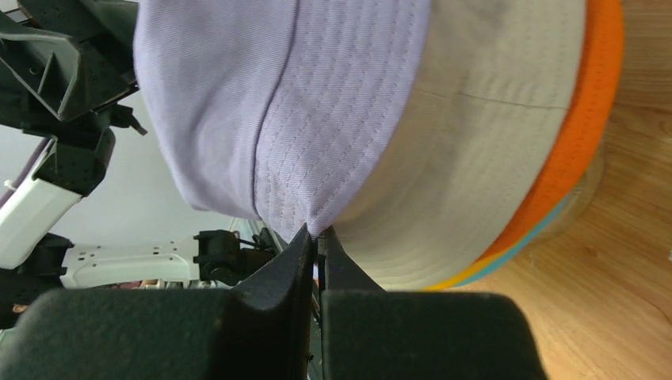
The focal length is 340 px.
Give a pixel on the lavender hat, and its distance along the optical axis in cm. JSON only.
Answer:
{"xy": [317, 103], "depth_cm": 13.0}

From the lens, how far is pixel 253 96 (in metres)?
0.130

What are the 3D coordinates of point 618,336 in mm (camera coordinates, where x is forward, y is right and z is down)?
(226, 191, 100)

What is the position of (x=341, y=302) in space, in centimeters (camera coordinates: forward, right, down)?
(3.4, 0.1, 1.1)

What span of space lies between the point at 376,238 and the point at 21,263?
1.815ft

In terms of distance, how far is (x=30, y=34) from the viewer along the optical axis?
23.1 centimetres

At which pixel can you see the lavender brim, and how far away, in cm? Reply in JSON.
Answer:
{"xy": [337, 162], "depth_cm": 13.1}

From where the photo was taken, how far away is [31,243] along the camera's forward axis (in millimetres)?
447

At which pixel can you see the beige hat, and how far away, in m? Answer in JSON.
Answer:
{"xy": [475, 158], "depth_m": 0.147}

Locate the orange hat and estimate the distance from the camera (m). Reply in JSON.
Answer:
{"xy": [590, 119], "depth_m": 0.147}

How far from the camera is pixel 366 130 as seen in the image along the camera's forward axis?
131 mm

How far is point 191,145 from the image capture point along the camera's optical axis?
0.453 feet

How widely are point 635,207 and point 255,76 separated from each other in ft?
0.873

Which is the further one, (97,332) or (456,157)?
(456,157)

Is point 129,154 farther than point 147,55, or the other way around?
point 129,154

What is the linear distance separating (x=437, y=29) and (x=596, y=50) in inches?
2.84

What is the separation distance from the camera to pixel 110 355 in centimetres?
3.0

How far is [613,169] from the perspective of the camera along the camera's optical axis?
0.814ft

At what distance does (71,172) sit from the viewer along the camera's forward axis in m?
0.383

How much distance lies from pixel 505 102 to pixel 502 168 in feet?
0.092

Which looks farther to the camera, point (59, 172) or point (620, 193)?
point (59, 172)
